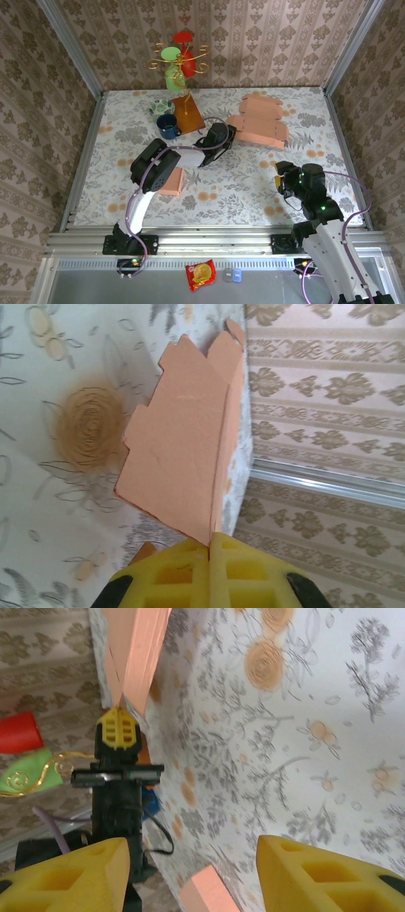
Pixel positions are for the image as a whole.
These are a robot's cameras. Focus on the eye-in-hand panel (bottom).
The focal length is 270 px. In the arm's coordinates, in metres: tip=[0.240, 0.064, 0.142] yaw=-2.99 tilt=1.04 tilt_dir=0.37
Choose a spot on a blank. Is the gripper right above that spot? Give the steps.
Blank: pixel (134, 634)
Spot straight below the gripper: (388, 738)
Error right in the image ≈ -0.201 m
Error up in the image ≈ 0.028 m
Image right, in the arm's axes = (cos(yaw), sin(yaw)) = (cos(-2.99), sin(-2.99)) = (-0.989, -0.151)
Image up, in the arm's axes = (-sin(yaw), cos(yaw)) = (0.151, -0.989)
Move = error right · image right + error up · image up = -0.201 · (-0.989, -0.151) + 0.028 · (0.151, -0.989) = (0.203, 0.003) m
Target = tip + move = (0.240, 0.064) + (0.203, 0.003) = (0.443, 0.067) m
Distance to move = √(0.203² + 0.003²) = 0.203 m
Lined up (within 0.02 m)? 0.203 ≥ 0.02, so no
